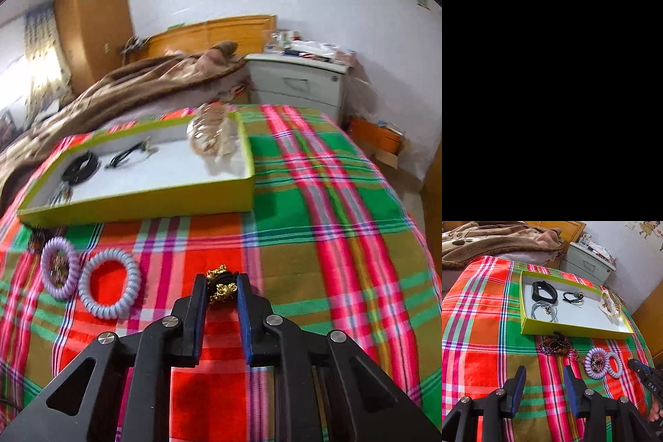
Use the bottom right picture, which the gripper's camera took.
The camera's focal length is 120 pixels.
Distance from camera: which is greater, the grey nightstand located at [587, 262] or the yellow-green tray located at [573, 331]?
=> That would be the grey nightstand.
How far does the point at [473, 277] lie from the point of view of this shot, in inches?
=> The depth is 7.9 in.
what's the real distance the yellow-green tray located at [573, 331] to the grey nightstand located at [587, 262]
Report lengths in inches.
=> Roughly 32.9 in.
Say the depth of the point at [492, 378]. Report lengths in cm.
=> Somewhere near 11.6 cm.
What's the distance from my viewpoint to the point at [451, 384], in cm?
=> 8.8 cm, roughly.
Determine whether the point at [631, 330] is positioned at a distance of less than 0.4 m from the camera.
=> Yes
